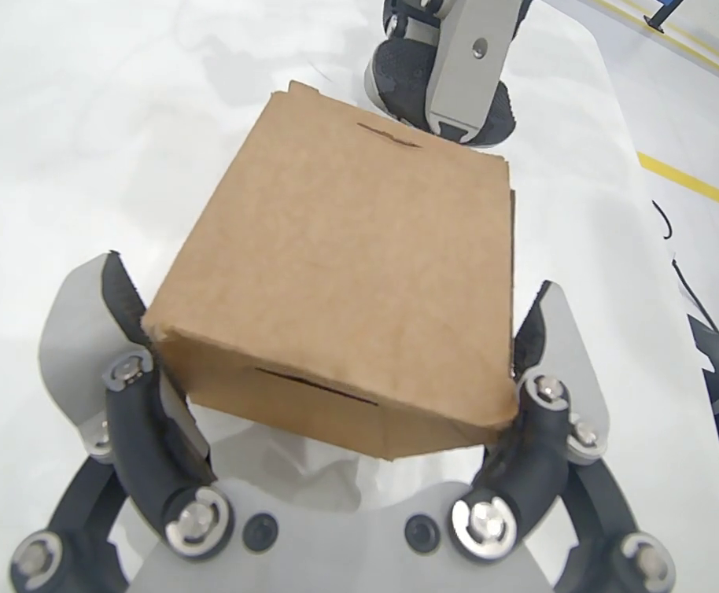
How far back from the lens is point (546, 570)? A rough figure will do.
16 centimeters.
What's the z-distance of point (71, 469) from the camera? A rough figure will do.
12 centimeters.
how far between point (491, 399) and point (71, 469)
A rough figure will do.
13 centimeters.
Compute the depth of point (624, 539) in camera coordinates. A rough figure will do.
7 centimeters.
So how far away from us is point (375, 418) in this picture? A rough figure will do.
9 centimeters.
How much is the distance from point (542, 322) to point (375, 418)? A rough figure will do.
5 centimeters.
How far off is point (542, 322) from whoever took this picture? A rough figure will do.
10 centimeters.
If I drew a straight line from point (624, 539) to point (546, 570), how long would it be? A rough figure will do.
12 centimeters.
